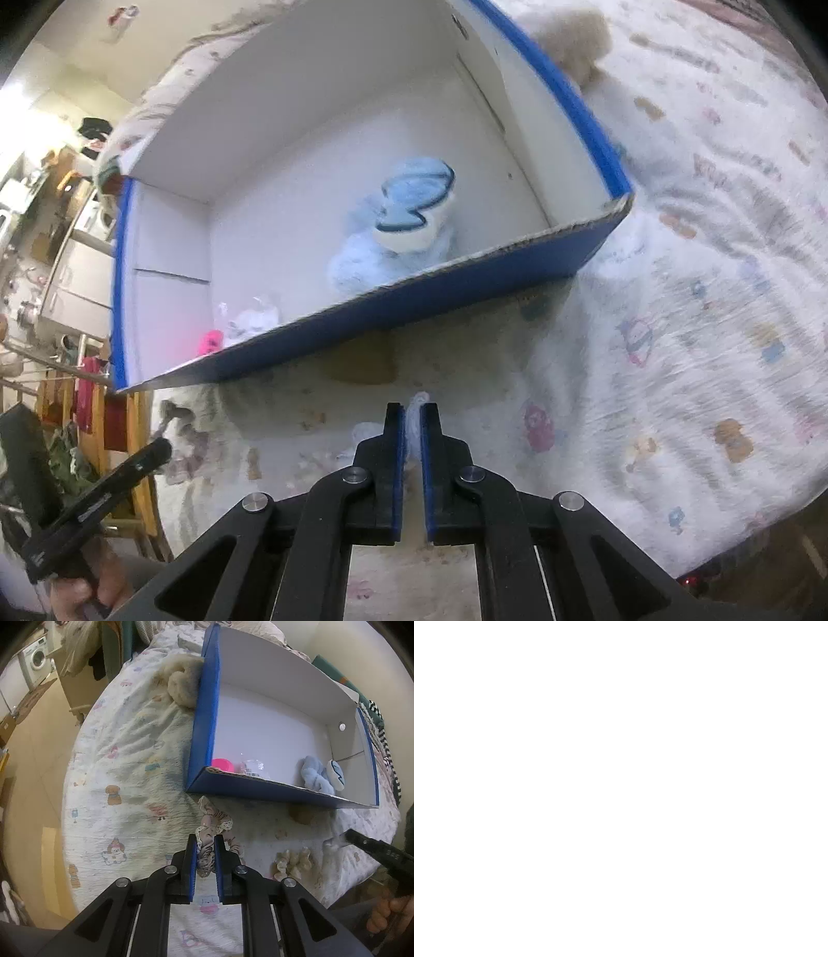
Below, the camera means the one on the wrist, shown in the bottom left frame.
For the printed bedsheet @ <124, 776> and the spot at <204, 774>, which is farther from the camera? Reply in plain English.
The printed bedsheet @ <124, 776> is the farther one.

For the spot at <121, 675> and the spot at <165, 871>, which is farther from the camera? Reply in plain English.
The spot at <121, 675> is the farther one.

For the spot at <133, 711> and the spot at <105, 762>, which is farther from the camera? Reply in plain English.
The spot at <133, 711> is the farther one.

So how far is the spot at <165, 871> from the cream ruffled scrunchie @ <292, 862>? I need it in millimeters. Reply in plain English.
201 mm or so.

Does the cream ruffled scrunchie @ <292, 862> fall at a range of less than 400 mm from the camera? Return a boolean.
true

Work out how far the spot at <239, 754> is from the camera's viewpoint. I need it in millimeters. Reply in plain English.
About 230 mm from the camera.

please estimate depth for the spot at <179, 733>
I need it in millimeters. Reply in plain English.
It's 227 mm away.

